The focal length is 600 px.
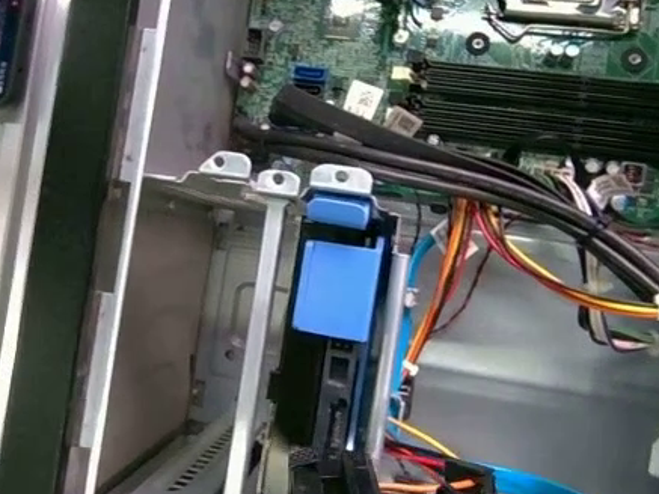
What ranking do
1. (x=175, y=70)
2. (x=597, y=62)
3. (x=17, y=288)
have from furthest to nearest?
(x=17, y=288), (x=597, y=62), (x=175, y=70)

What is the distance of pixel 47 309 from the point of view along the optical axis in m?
0.16

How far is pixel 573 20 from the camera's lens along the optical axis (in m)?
0.30

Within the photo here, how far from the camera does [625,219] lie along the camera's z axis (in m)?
0.29

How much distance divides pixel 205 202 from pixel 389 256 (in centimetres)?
13.1

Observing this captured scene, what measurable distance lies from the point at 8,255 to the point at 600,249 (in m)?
0.32

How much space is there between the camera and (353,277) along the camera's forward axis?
16.9cm

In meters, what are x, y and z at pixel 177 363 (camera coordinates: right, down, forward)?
(-0.075, 0.057, 0.289)

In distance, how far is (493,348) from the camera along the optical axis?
319mm

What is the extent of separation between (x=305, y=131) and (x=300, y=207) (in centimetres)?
8.5

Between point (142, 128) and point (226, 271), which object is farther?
point (226, 271)

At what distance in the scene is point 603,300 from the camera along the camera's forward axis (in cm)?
21.9

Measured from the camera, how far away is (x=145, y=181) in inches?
7.14

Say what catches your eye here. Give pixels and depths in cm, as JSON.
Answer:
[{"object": "disk", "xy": [332, 323], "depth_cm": 16.9}]

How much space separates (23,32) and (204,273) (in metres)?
0.18

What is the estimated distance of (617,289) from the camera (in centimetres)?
24.8

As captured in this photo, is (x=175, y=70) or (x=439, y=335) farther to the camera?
(x=439, y=335)

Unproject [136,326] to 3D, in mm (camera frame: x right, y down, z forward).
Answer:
(-78, 32, 235)
